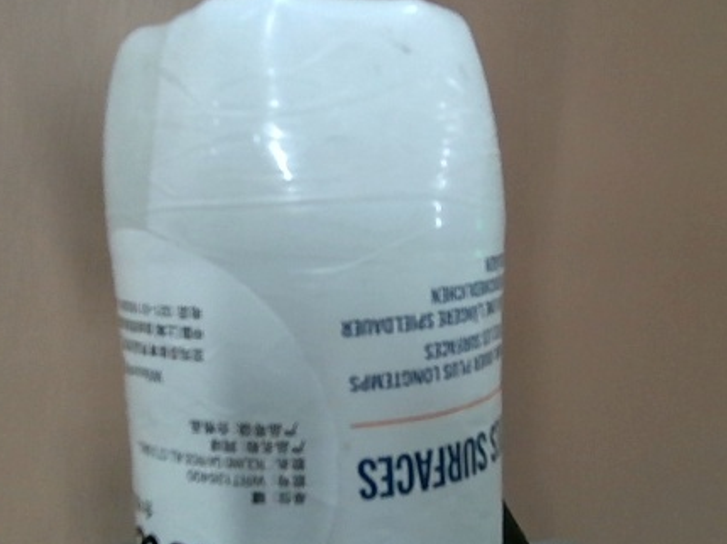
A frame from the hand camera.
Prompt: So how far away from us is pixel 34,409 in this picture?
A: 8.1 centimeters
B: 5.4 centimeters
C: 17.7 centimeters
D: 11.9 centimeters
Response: C

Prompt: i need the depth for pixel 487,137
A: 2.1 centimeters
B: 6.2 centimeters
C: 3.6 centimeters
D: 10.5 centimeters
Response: D

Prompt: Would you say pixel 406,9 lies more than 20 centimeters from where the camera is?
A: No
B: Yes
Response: A

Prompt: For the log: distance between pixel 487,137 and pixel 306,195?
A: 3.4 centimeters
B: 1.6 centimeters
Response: A

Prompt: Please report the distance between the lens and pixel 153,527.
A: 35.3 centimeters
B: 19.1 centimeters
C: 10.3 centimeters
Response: C

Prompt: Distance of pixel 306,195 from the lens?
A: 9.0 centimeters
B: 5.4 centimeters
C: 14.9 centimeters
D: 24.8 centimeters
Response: A

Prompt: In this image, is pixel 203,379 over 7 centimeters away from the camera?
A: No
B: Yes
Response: B

